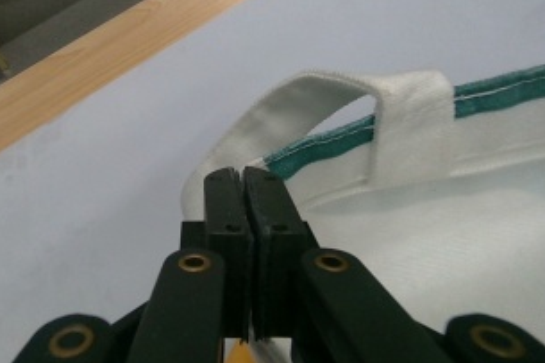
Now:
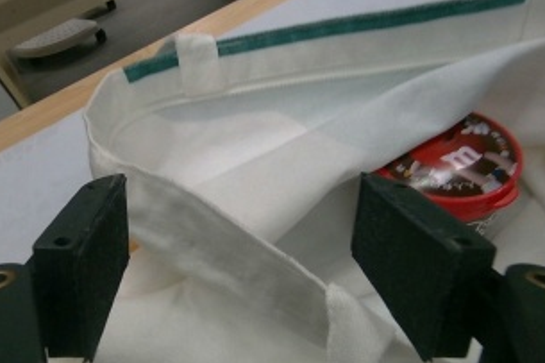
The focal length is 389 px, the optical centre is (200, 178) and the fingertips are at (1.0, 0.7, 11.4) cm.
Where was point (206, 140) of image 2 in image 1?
[384, 237]
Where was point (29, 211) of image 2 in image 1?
[42, 280]
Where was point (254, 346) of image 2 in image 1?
out of view
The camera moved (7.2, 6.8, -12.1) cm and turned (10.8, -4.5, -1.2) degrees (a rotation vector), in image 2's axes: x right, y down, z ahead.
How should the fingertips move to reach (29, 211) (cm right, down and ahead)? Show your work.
Match in image 1: (42, 280)
Lens distortion: small
With the camera's turn undone = (42, 280) rotated by (-10.8, 4.5, 1.2) degrees = (64, 356)
Shift in y = 356 - 211 = 145 px
Pixels from centre = 356 - 178 = 178 px
Depth = (focal length * move down - pixels from centre * move ahead) / shift = (389 * 6.8 - 178 * (-12.1)) / 145 = (2645.2 - (-2153.8)) / 145 = 4799 / 145 = 33.1 cm
Right of the camera = (x - centre x) * depth / focal length = (29 - 200) * 33.1 / 389 = -14.6 cm
Down from the camera = (y - centre y) * depth / focal length = (211 - 178) * 33.1 / 389 = 2.8 cm
From the fingertips = (right, down, depth) - fingertips = (-14.6, 2.8, 33.1) - (1.0, 0.7, 11.4) = (-15.6, 2.1, 21.7) cm
Between the fingers? no
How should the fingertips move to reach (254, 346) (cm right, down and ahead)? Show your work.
Match in image 1: out of view, so can't triangulate
Estimated depth ~ 17.5 cm
Right of the camera = (x - centre x) * depth / focal length = (254 - 200) * 17.5 / 389 = 2.4 cm
Down from the camera = (y - centre y) * depth / focal length = (346 - 178) * 17.5 / 389 = 7.6 cm
From the fingertips = (right, down, depth) - fingertips = (2.4, 7.6, 17.5) - (1.0, 0.7, 11.4) = (1.4, 6.9, 6.1) cm
Between the fingers? no
